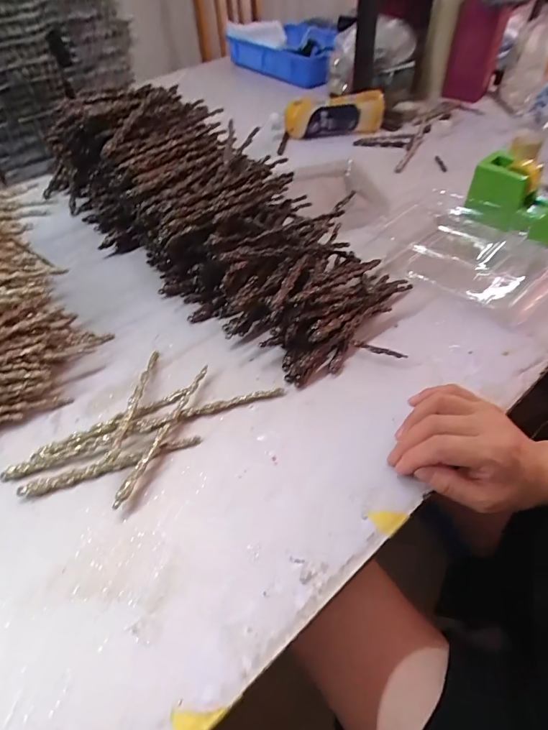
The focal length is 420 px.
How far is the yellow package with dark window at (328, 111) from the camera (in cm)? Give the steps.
Opposite edges: (284, 120), (384, 110)
Real size ≈ 20.1 cm
Apparent size = sqrt((384 - 284)^2 + (120 - 110)^2) = 100 px
Distance from the camera = focal length * real size / apparent size = 420 * 20.1 / 100 = 84.4 cm
